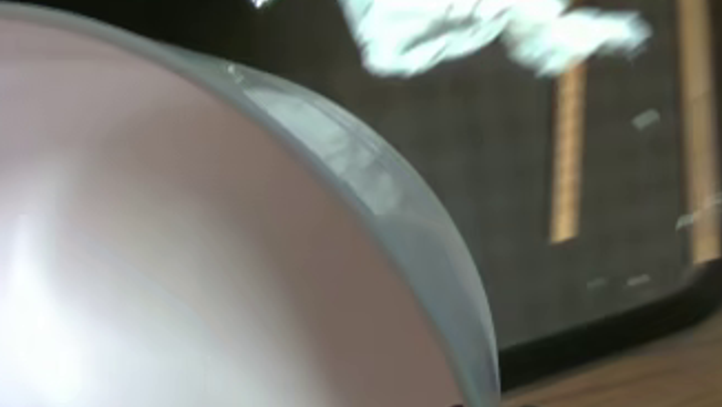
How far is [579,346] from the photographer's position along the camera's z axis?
0.906ft

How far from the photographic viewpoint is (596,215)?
27.9 centimetres

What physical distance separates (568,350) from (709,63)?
13.7 cm

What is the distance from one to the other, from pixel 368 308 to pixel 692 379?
24.0 cm

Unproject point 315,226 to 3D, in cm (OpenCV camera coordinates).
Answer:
(-0.7, 0.4, 13.0)

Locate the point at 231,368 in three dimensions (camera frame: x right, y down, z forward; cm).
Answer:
(-2.4, 3.2, 14.6)

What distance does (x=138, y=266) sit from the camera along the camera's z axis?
5.66 inches

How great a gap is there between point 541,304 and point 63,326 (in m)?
0.179

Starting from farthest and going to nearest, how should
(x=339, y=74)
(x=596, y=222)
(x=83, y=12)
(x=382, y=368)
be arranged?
(x=596, y=222) > (x=339, y=74) > (x=83, y=12) > (x=382, y=368)

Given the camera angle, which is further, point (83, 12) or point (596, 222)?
point (596, 222)

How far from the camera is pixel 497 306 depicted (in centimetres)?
26.8

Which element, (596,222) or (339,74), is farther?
(596,222)

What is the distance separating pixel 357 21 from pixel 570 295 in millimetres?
134

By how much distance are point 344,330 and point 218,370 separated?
0.029 meters

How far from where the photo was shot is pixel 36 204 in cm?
14.0

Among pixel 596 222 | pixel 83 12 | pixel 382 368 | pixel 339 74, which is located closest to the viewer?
pixel 382 368

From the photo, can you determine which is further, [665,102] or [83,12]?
[665,102]

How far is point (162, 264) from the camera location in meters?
0.143

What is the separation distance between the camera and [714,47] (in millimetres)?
286

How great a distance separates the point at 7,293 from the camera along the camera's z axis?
14.6 centimetres

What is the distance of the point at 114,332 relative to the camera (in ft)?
0.487

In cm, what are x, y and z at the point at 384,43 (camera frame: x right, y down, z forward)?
(0.8, -5.3, 24.0)

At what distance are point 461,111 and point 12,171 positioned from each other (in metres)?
0.157
